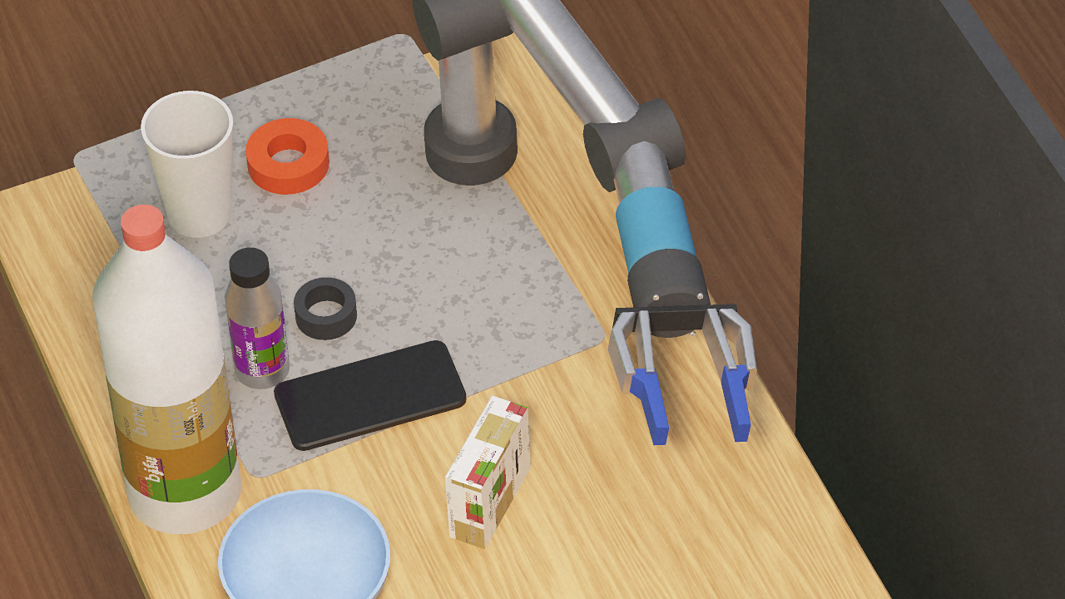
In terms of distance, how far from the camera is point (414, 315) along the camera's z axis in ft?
10.44

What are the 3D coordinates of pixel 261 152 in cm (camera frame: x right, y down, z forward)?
(-22.0, -12.0, 327.4)

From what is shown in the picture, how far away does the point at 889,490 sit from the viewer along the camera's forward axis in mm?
3771

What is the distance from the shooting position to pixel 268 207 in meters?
3.26

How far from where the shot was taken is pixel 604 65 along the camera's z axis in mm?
3148

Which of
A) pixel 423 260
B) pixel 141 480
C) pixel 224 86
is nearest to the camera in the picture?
pixel 141 480

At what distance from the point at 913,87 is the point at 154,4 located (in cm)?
138.4

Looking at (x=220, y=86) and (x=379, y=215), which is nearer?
(x=379, y=215)

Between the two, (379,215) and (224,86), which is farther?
(224,86)

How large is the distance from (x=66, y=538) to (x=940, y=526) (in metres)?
0.92

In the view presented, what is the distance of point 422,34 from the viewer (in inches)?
125.20

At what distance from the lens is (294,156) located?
10.812ft

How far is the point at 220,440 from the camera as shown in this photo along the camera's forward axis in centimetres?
299.4

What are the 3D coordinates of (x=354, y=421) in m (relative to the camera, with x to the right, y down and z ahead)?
(-0.138, 0.094, 3.104)

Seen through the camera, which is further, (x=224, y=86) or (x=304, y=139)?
(x=224, y=86)

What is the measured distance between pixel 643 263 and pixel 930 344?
21.76 inches

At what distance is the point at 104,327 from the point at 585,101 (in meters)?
0.47

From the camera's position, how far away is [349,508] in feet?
9.90

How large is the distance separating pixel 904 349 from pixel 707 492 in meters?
0.58

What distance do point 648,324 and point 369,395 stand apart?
24.6 centimetres

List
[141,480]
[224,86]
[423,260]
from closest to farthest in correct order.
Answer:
1. [141,480]
2. [423,260]
3. [224,86]

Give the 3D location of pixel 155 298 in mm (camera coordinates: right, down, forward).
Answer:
(-269, -1, 2862)

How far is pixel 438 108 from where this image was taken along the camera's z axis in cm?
327.8
